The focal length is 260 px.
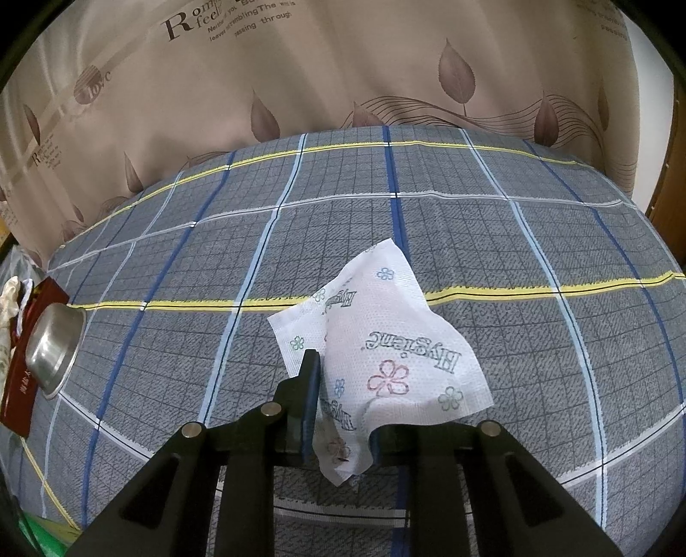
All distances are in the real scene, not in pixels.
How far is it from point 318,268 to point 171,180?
345mm

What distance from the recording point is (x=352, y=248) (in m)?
0.175

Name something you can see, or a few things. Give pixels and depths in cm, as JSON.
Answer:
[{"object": "white printed tissue", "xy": [386, 342], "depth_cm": 9.2}]

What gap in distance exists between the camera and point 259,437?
6.3cm

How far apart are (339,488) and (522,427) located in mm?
84

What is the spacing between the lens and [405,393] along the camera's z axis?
7.7 centimetres

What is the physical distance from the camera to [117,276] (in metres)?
0.219

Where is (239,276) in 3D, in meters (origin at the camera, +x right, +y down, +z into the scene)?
(-0.073, -0.010, 0.178)

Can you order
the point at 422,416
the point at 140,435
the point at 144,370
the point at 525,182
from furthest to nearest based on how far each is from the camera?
the point at 525,182, the point at 144,370, the point at 140,435, the point at 422,416

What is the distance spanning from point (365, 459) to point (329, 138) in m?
0.326

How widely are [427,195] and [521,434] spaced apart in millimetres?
186

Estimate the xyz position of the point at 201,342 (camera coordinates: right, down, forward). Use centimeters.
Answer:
(-8.8, 3.2, 14.6)

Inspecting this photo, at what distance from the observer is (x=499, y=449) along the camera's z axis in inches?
2.12

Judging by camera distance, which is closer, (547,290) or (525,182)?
(547,290)

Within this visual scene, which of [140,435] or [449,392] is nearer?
[449,392]

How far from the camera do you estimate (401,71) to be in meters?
0.237

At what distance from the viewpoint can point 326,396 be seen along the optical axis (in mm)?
96

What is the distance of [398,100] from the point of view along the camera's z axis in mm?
270
